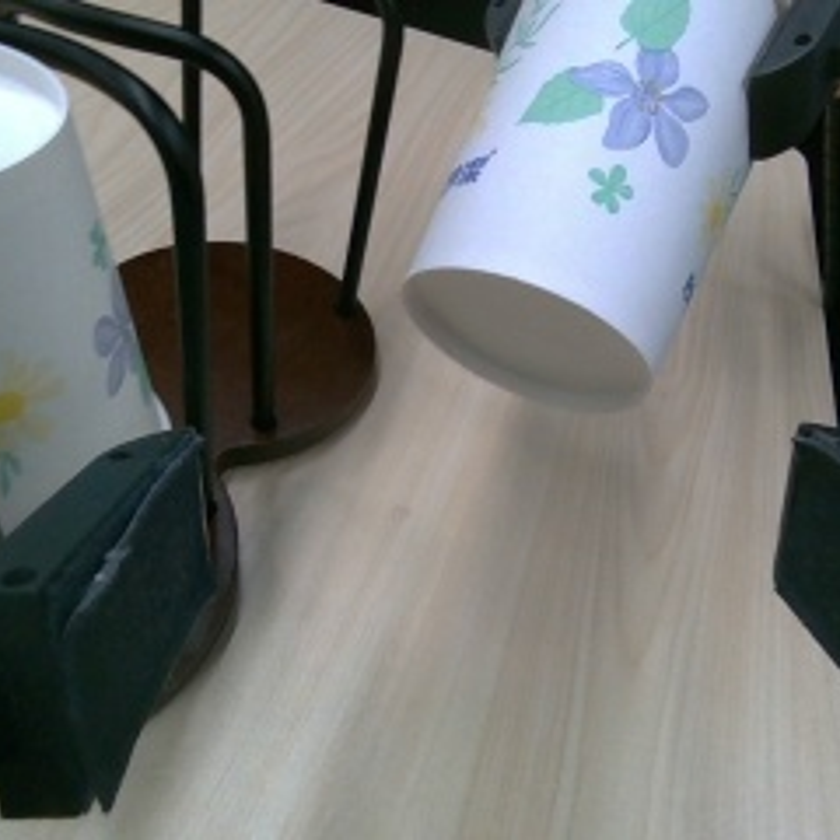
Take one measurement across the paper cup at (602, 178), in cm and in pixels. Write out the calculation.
True size: about 4.9 cm
Edges: (481, 128), (720, 228)
Apparent size = sqrt((720 - 481)^2 + (228 - 128)^2) = 259 px
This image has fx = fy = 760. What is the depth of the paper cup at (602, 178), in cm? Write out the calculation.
Depth = focal length * true size / apparent size = 760 * 4.9 / 259 = 14.4 cm
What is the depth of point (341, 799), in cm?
17.9
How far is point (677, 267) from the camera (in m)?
0.14
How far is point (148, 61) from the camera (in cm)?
42.3
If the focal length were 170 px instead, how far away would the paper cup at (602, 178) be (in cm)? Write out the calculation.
Depth = focal length * true size / apparent size = 170 * 4.9 / 259 = 3.2 cm
